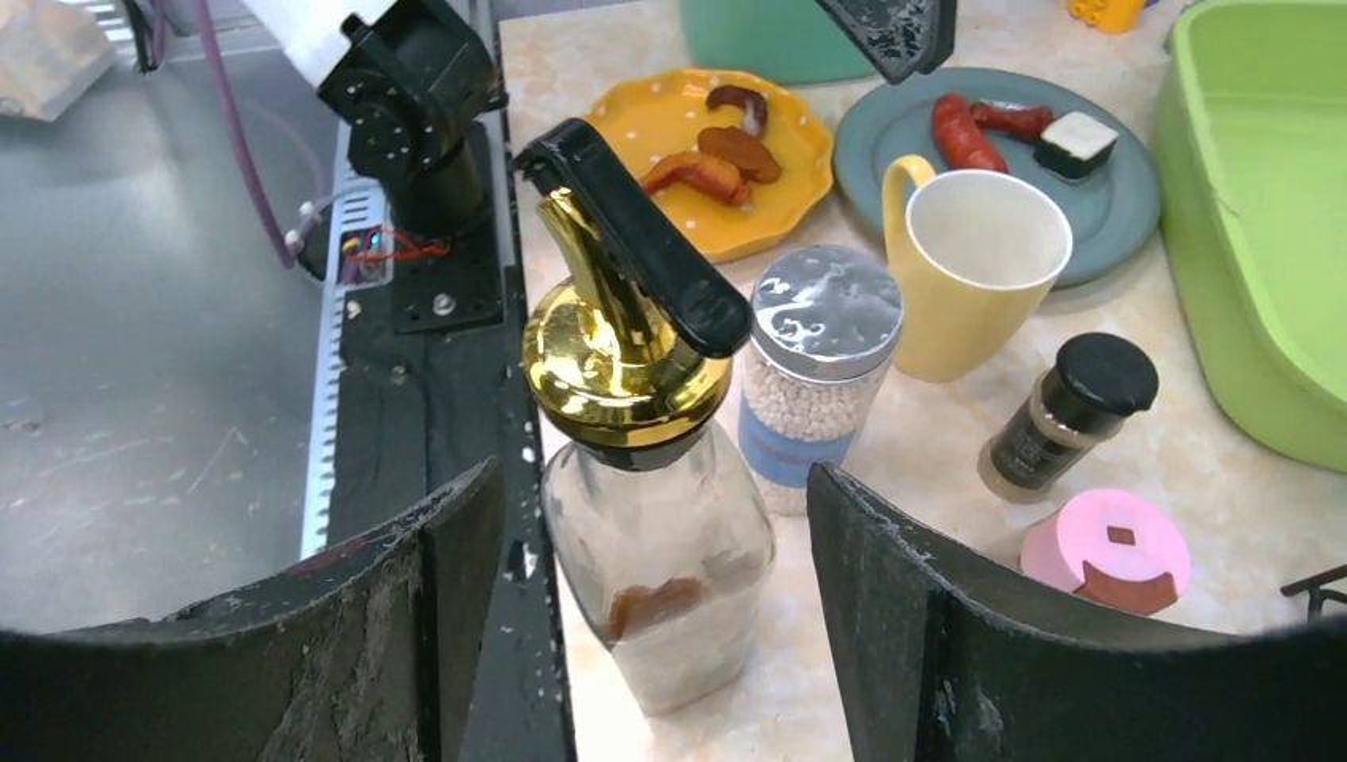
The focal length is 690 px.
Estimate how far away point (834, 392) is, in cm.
25.9
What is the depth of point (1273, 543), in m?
0.353
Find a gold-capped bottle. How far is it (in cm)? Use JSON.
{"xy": [637, 329], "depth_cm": 10.3}
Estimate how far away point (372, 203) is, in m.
0.503
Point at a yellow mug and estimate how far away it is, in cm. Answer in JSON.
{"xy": [979, 229], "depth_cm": 37.7}
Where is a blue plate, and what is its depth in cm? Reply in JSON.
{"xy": [1111, 205], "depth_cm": 46.4}
